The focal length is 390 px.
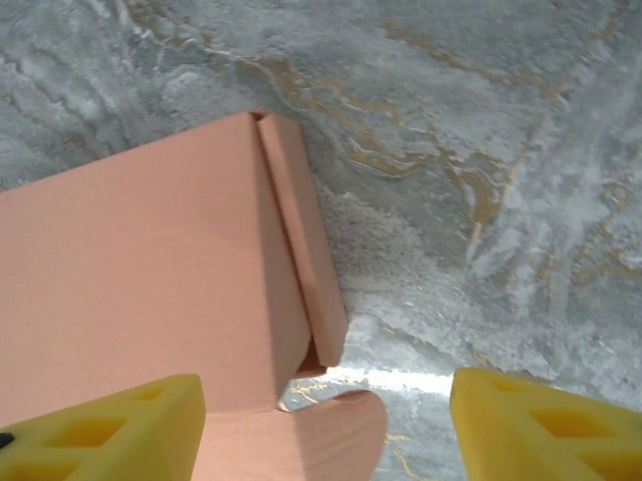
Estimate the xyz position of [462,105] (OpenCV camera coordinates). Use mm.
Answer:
(58, -56, 161)

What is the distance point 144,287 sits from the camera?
0.471ft

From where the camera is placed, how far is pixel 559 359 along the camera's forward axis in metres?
0.172

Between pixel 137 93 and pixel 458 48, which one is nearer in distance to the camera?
pixel 458 48

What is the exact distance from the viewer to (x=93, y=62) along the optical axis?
0.198 meters

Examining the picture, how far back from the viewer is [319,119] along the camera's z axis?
6.94 inches

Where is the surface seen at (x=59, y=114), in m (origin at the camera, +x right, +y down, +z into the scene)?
(-0.142, -0.068, 0.210)

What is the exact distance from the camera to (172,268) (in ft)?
0.459

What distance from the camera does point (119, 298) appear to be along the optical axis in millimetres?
147

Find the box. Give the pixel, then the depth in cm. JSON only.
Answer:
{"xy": [140, 291], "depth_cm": 14.4}

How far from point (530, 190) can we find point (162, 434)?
15.7cm

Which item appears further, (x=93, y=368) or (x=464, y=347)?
(x=464, y=347)

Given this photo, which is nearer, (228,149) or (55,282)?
(228,149)

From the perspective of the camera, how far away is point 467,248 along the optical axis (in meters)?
0.172

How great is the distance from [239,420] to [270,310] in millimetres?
34

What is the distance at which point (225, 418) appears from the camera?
12.0 cm

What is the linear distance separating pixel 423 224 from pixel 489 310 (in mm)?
48

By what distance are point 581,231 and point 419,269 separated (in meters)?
0.067
